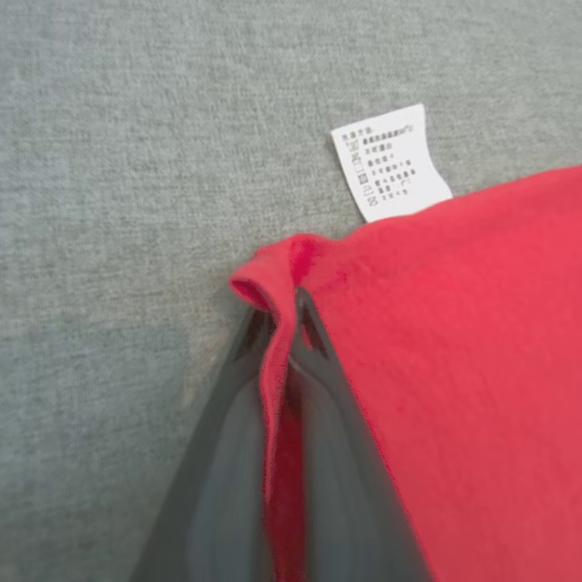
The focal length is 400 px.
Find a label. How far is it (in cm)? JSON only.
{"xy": [397, 184], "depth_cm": 10.9}
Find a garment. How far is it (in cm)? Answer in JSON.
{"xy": [555, 312], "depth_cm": 11.0}
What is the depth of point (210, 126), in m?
0.100
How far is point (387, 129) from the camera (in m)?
0.112
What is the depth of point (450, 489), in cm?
9.3
